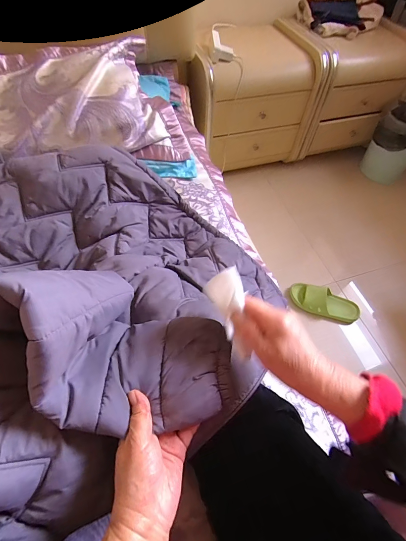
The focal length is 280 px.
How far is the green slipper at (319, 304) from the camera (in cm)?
97.1
